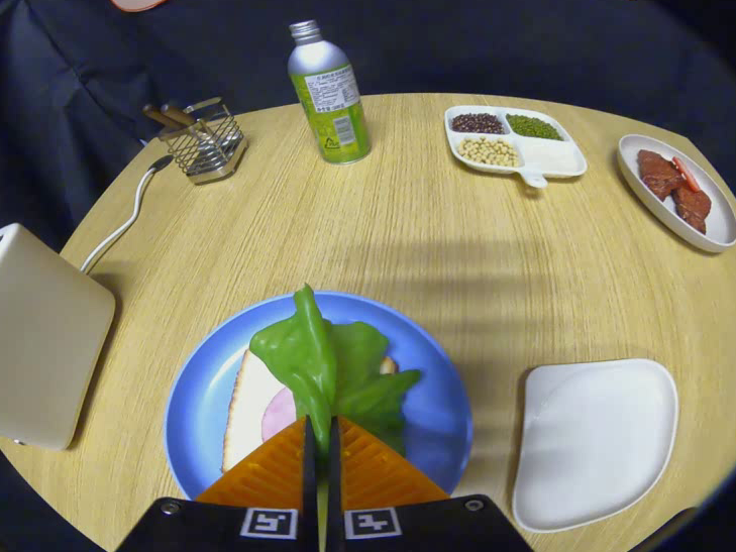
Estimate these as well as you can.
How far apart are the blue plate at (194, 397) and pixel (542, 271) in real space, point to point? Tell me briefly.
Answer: Looks like 29.8 cm.
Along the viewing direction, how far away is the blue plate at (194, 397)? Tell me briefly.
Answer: About 20.8 cm from the camera.
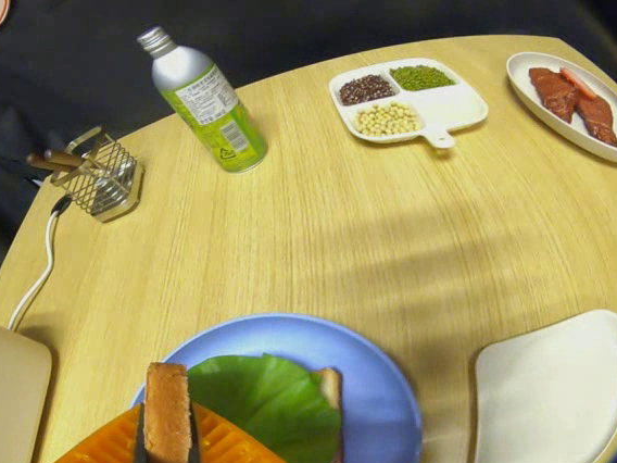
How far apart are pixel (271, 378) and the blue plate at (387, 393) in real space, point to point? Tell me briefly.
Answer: Looks like 7.5 cm.
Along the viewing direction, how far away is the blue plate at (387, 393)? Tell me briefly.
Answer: About 18.7 cm from the camera.
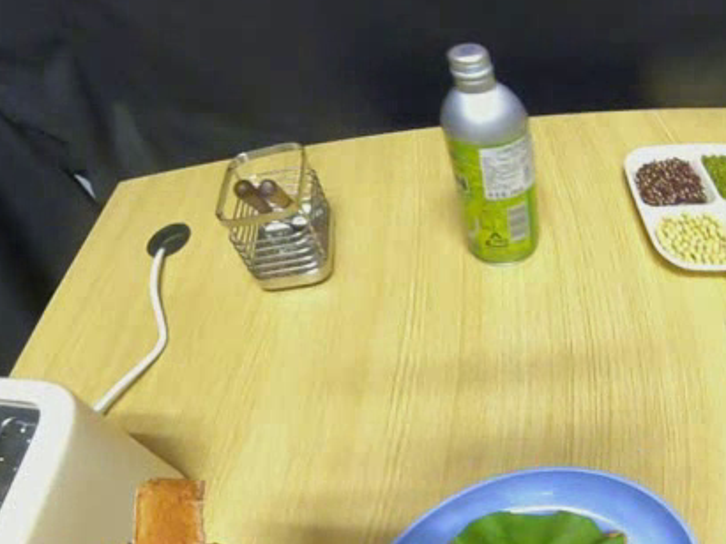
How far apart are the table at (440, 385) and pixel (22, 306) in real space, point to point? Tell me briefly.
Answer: Looks like 82.5 cm.
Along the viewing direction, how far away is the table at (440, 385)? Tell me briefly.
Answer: About 41.9 cm from the camera.
